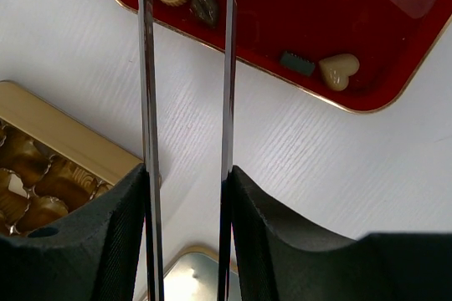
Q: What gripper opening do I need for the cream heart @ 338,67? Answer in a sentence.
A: From the image, the width of the cream heart @ 338,67 is estimated at 0.027 metres.
